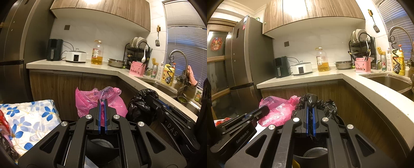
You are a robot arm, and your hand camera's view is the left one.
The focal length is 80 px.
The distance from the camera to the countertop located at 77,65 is 706 mm.
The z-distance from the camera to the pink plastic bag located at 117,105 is 132 mm.
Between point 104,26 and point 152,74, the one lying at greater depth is point 104,26.
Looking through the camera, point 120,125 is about 68 mm away.
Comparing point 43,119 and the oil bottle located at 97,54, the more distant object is the oil bottle located at 97,54.
